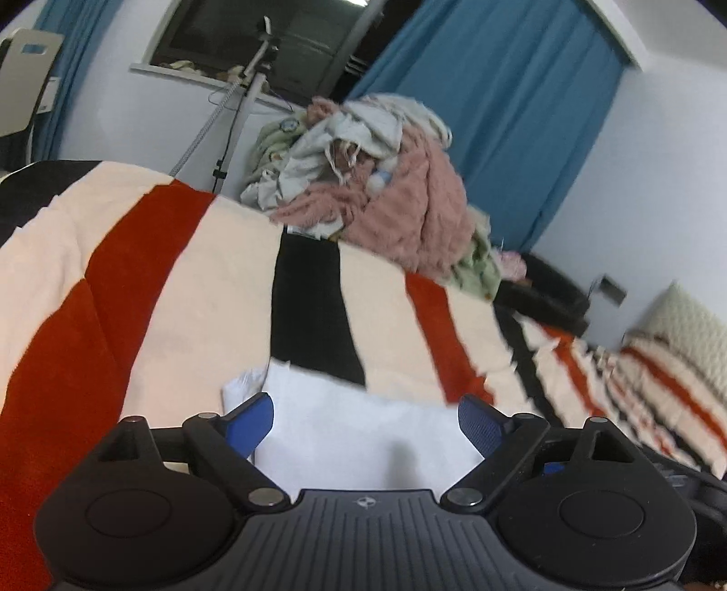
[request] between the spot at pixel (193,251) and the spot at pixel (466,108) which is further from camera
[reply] the spot at pixel (466,108)
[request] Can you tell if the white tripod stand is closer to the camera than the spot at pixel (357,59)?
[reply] yes
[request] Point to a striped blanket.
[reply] (191,282)
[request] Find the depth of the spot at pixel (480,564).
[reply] approx. 4.3 centimetres
